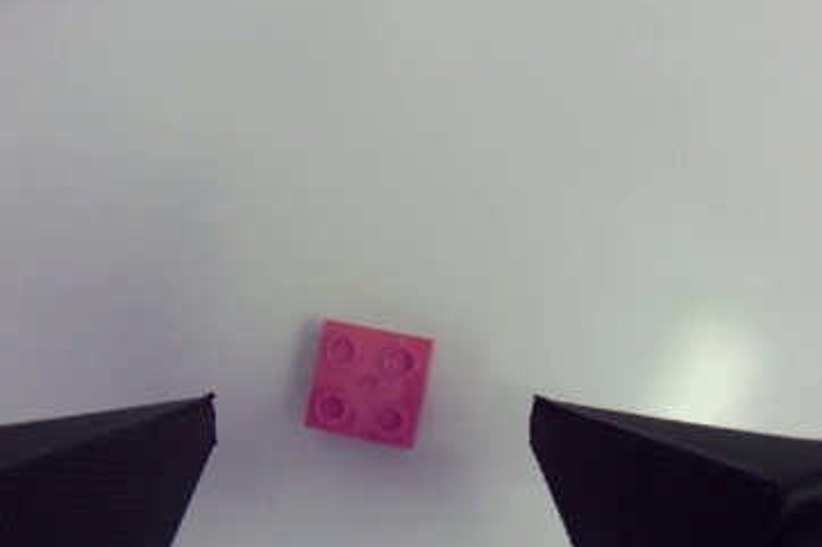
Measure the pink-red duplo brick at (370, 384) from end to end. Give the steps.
Real size ≈ 3.0 cm
Endpoints: (315, 374), (424, 395)
Size in pixels = √((424 − 315)² + (395 − 374)²) = 111 px
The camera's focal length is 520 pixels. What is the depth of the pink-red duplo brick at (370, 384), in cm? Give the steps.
Depth = focal length × real size / size in pixels = 520 × 3.0 / 111 = 14.1 cm
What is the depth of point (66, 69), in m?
0.20
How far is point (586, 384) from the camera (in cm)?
15.0
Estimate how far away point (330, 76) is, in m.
0.18
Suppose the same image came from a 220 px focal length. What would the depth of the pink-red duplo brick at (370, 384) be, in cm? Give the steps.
Depth = focal length × real size / size in pixels = 220 × 3.0 / 111 = 5.9 cm
